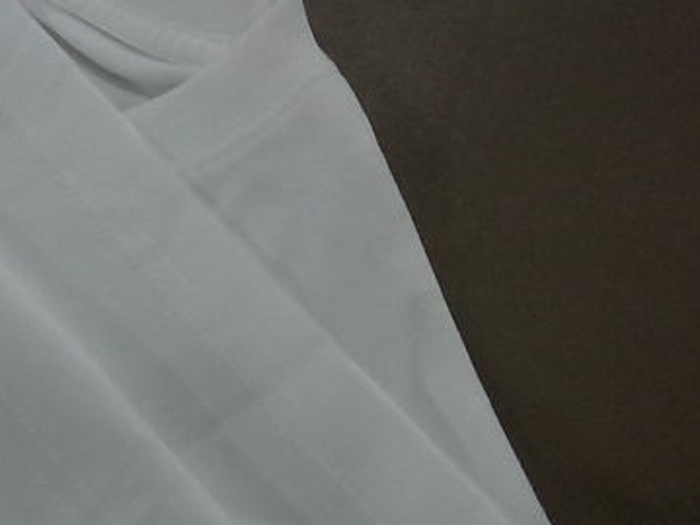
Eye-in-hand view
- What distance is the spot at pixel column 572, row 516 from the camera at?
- Estimated at 19.2 cm.
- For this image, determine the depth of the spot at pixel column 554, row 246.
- It's roughly 20.8 cm from the lens.
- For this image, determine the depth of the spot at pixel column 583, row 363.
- Around 20.0 cm.
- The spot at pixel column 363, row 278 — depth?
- It's 21.0 cm away.
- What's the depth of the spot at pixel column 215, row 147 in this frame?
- Maybe 21.8 cm.
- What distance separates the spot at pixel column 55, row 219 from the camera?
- It's 21.8 cm away.
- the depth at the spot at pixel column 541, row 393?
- Looks like 20.0 cm.
